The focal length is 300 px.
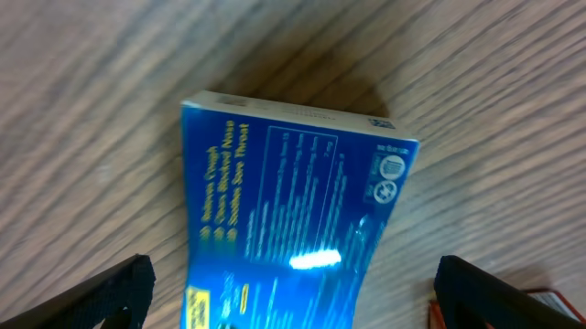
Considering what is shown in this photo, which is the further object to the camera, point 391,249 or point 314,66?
point 391,249

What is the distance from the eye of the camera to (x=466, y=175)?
0.456ft

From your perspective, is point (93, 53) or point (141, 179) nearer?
point (93, 53)

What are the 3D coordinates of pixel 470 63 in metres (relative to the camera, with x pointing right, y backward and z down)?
(0.073, -0.119, -0.040)

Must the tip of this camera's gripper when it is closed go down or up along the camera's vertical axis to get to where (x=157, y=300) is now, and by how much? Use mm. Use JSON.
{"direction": "down", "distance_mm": 44}

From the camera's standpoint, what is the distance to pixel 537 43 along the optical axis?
11.6cm

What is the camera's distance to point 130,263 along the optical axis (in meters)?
0.08

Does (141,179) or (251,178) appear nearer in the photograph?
(251,178)

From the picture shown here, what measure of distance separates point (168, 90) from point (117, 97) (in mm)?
22

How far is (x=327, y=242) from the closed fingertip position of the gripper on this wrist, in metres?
0.03

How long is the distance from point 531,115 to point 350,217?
0.307ft

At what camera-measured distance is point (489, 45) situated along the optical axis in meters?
0.12

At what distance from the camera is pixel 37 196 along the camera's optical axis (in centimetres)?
14.2

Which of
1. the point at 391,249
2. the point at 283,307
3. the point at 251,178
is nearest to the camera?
the point at 251,178

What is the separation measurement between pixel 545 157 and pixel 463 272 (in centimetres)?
9.6

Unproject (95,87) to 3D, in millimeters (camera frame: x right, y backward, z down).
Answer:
(-81, -122, -32)

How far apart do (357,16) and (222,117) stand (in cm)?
6.5

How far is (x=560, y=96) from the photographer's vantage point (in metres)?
0.12

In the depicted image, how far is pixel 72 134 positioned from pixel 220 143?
0.258 ft

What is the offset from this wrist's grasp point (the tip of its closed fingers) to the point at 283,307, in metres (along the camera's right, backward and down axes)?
(-0.003, -0.033, 0.028)

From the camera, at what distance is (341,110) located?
12.7 centimetres

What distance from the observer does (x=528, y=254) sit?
0.517ft

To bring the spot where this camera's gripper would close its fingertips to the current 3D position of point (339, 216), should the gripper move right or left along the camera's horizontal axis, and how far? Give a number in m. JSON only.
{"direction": "right", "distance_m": 0.018}

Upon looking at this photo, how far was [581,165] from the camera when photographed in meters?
0.14

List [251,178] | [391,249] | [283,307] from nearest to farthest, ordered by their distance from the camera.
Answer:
[251,178], [283,307], [391,249]

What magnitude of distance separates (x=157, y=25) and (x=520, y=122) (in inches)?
6.17

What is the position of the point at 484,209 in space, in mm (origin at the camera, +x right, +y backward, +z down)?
(97, -146, 23)
